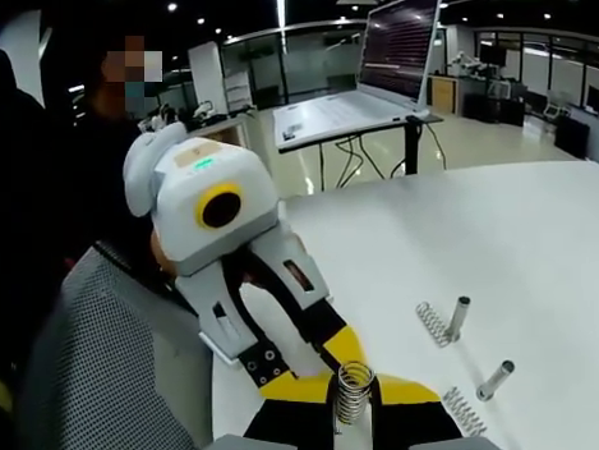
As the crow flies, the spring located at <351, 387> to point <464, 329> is 7.5in.
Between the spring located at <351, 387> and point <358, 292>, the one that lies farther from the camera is point <358, 292>.
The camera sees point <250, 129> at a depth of 79.2in.
